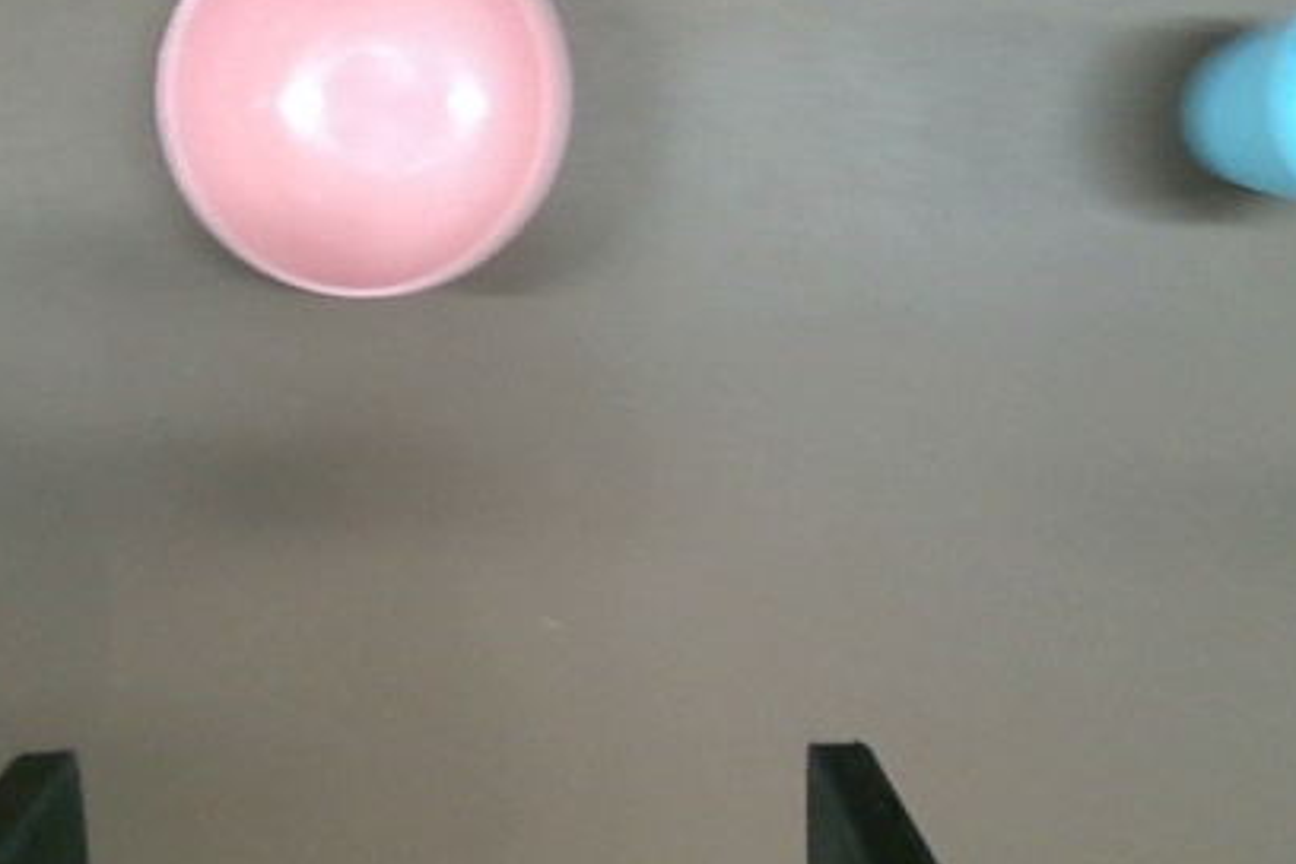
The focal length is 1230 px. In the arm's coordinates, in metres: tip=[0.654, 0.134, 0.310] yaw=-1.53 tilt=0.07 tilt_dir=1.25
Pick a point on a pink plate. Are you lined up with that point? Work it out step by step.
Pink plate: pixel (366, 90)
Spot straight below the gripper: (548, 395)
Gap right in the image ≈ -0.065 m
Gap up in the image ≈ 0.117 m
Image right, in the arm's axes = (cos(yaw), sin(yaw)) = (cos(-1.53), sin(-1.53)) = (0.041, -0.999)
Image up, in the arm's axes = (-sin(yaw), cos(yaw)) = (0.999, 0.041)
Move = gap right × image right + gap up × image up = -0.065 × (0.041, -0.999) + 0.117 × (0.999, 0.041) = (0.114, 0.070) m
Goal = tip + move = (0.654, 0.134) + (0.114, 0.070) = (0.768, 0.204) m
Distance to move = √(0.114² + 0.070²) = 0.134 m
Lined up (within 0.02 m)? 0.134 ≥ 0.02, so no
